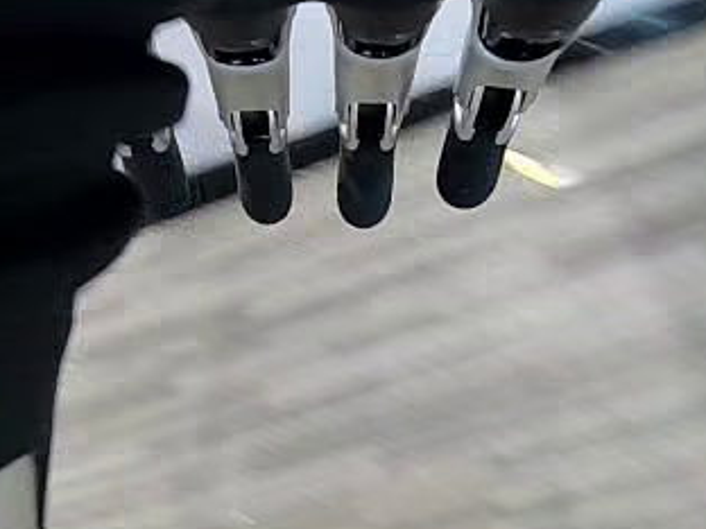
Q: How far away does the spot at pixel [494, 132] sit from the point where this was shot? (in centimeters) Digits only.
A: 17
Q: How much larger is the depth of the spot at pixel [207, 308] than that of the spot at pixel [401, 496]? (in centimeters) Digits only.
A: 18
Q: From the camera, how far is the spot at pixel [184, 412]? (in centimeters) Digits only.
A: 80
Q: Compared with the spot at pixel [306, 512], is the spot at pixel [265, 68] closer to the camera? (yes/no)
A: Yes.
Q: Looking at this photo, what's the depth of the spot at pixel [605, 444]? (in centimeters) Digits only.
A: 66
